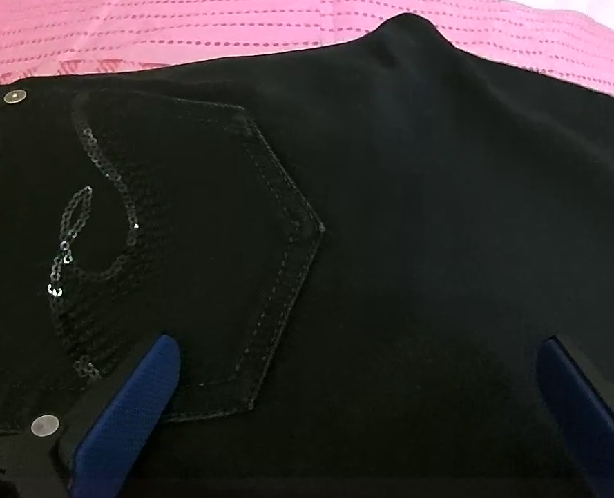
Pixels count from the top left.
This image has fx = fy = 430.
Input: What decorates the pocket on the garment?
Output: a curving line of shiny sequins
Input: Quick one: how much further out is the pink striped bedsheet at (217, 34) than the sequined back pocket at (190, 241)?
Output: About 93 mm
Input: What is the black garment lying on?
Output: a pink patterned cloth
Input: Give me the direct distance from the pink striped bedsheet at (217, 34) to the sequined back pocket at (190, 241).
Output: About 153 mm
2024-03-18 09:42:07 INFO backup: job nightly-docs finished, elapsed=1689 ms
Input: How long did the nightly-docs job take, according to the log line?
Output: 1689 ms
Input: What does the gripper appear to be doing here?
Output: It seems to be handling or folding a dark piece of clothing.
Input: Which is more close to camera, the point at (50, 223) or the point at (376, 135)?
Output: The point at (50, 223)
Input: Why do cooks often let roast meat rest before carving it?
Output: Resting helps the meat hold on to its juices when it is cut.
